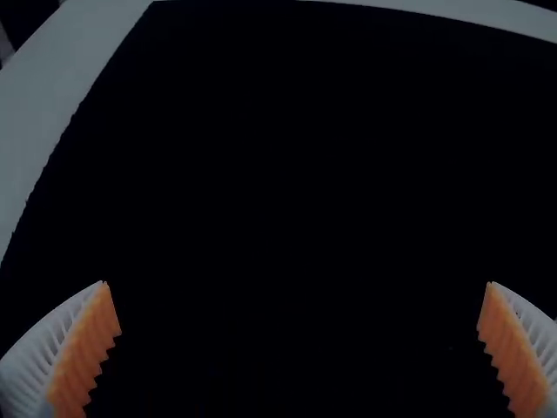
### Please tell me the depth of the spot at pixel (20, 373) as seen from the camera. Use millimeters.
82 mm

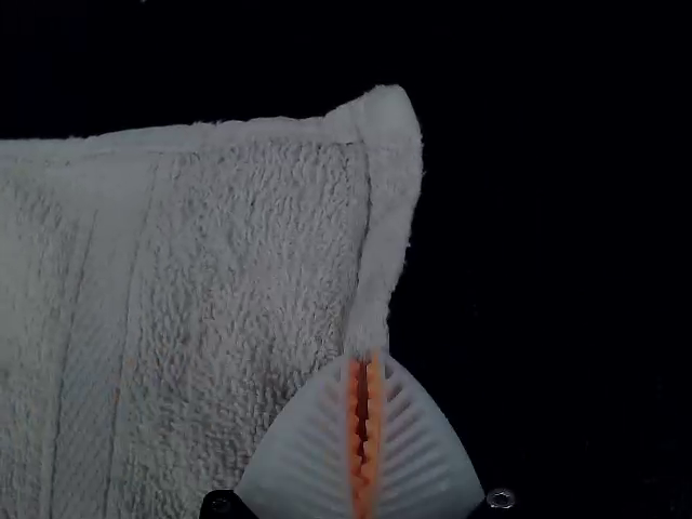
### Please tell me the depth of the spot at pixel (325, 223) as seen from the camera. Use millimeters.
130 mm

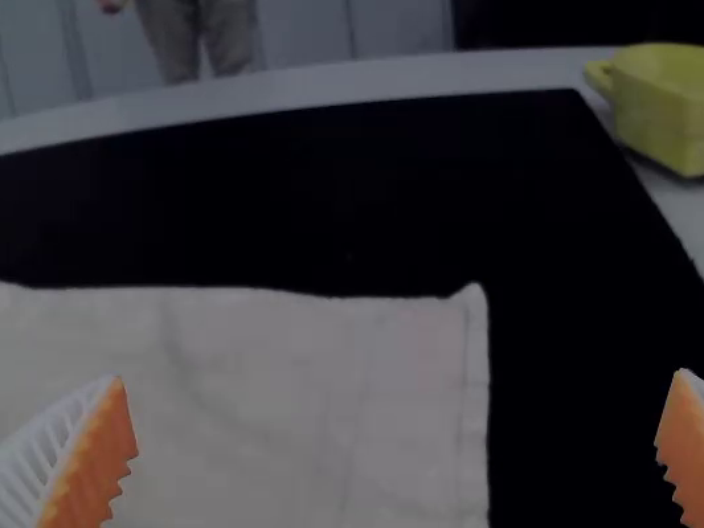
### Please tell me the depth of the spot at pixel (692, 229) as seen from the camera. Use millimeters.
542 mm

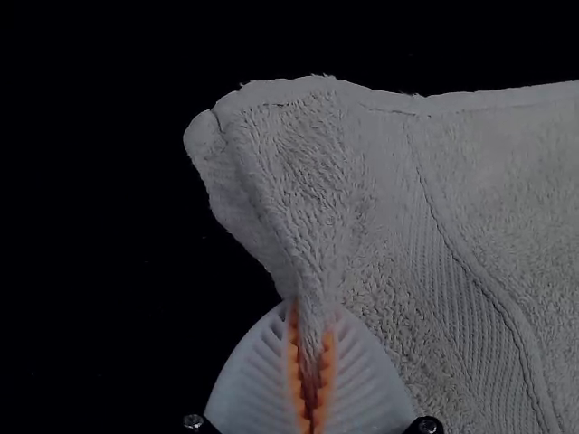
### Please tell me the depth of the spot at pixel (509, 120) as seen from the camera. Use millimeters.
176 mm

